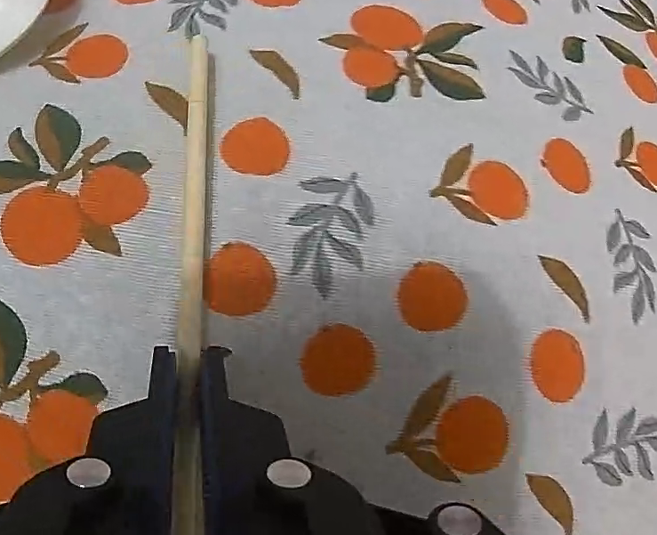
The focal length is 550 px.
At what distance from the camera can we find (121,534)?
0.222 feet

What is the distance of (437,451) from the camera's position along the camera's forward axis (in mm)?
139

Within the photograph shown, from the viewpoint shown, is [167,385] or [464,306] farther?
[464,306]

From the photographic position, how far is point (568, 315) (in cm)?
16.0

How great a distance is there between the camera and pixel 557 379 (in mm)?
152

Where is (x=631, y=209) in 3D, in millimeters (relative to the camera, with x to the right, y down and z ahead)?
(114, -18, 180)

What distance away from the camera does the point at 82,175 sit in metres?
0.15

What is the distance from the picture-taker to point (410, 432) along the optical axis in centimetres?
13.9

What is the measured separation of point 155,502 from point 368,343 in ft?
0.27

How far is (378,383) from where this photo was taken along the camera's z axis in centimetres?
14.3

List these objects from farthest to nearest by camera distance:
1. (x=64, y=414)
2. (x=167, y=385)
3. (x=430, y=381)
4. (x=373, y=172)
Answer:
(x=373, y=172), (x=430, y=381), (x=64, y=414), (x=167, y=385)

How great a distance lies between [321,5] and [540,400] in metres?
0.15

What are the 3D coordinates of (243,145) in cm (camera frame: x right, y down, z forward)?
(-2.5, -3.7, 16.2)

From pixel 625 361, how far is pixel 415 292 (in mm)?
77

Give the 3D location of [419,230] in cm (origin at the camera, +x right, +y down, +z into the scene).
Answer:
(2.7, -1.1, 16.1)

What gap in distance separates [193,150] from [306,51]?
5.8 cm

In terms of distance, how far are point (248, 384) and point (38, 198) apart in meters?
0.08

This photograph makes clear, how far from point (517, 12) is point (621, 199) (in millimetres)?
90

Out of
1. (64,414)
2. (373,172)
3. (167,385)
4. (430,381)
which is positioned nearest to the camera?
(167,385)

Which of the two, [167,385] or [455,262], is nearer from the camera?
[167,385]

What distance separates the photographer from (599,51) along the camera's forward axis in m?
0.21

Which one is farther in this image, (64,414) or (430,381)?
(430,381)

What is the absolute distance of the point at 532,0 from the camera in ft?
0.70
